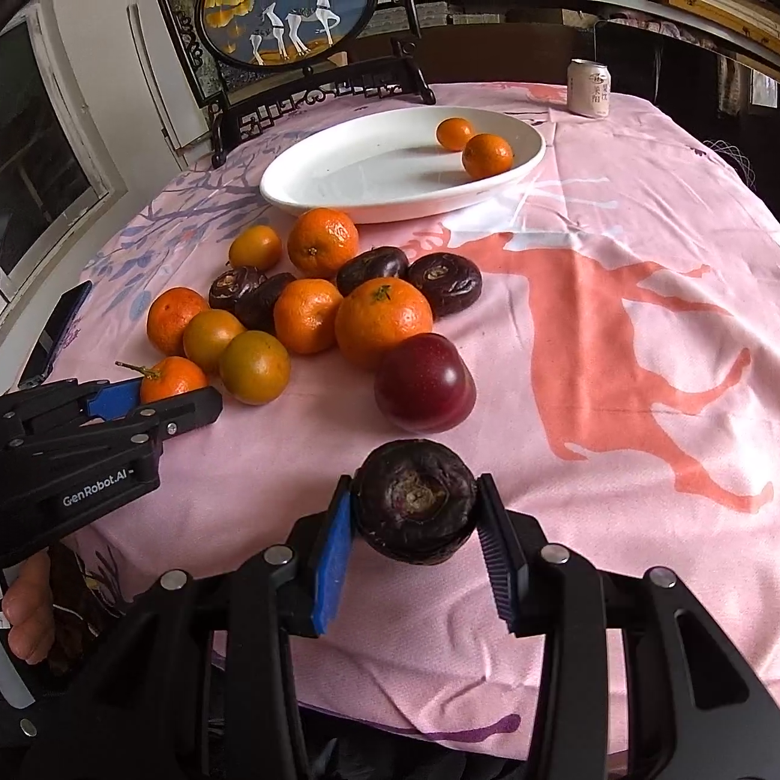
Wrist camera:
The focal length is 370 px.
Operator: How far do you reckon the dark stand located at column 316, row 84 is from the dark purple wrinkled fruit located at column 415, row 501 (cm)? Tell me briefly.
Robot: It comes to 69.0 centimeters.
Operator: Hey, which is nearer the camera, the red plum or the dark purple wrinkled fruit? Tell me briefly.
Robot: The dark purple wrinkled fruit sits closer.
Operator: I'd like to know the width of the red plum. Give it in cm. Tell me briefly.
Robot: I'd estimate 3.6 centimeters.
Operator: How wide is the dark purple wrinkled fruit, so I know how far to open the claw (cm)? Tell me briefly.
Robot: Best guess: 3.6 centimeters.
